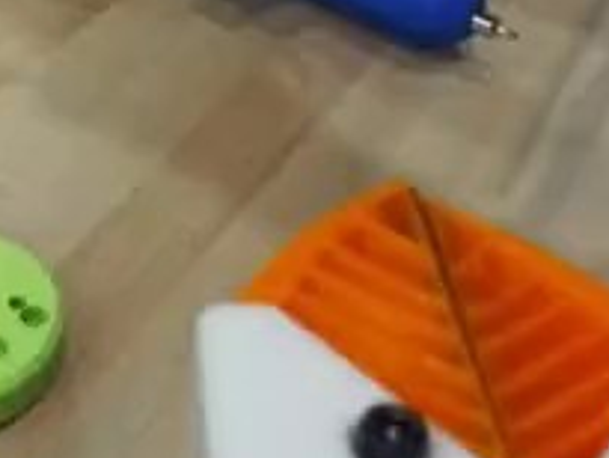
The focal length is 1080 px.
Tell me the distance from the viewpoint to point column 325, row 40. About 567 millimetres.
What distance separates point column 589, row 31 from the camera? About 609 millimetres.
Any idea how far point column 512, row 221 is from point column 435, row 129? About 68 millimetres.
Determine whether point column 589, row 72 or point column 191, row 123 is closer to the camera. Point column 191, row 123.
depth check: point column 512, row 221 vs point column 438, row 34, which is farther Point column 438, row 34.
